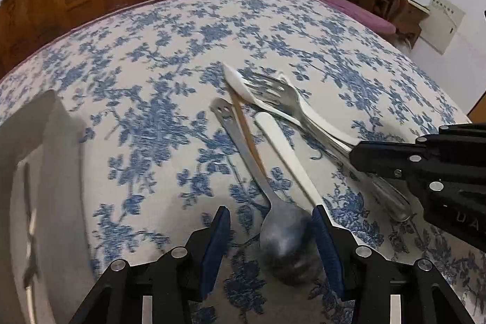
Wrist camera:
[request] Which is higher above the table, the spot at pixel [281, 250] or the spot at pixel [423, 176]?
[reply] the spot at pixel [423, 176]
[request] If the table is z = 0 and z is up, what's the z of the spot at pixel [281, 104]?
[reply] 0.0 centimeters
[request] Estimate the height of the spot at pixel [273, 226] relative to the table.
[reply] 1.6 centimeters
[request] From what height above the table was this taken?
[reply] 13.2 centimeters
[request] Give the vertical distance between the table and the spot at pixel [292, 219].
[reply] 1.9 centimeters
